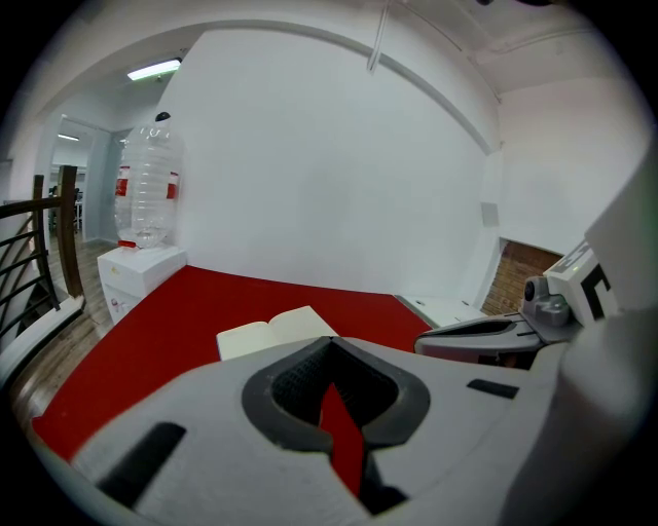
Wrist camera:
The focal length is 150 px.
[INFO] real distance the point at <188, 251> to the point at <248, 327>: 53.0 cm.
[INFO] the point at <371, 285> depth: 87.0 cm.
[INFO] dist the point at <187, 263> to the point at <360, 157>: 97.5 cm.
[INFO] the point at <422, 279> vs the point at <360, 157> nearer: The point at <360, 157>.
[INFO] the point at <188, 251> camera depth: 58.0 cm.
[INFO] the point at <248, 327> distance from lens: 38.8 cm.
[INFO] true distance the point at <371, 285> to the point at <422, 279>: 40.1 cm.
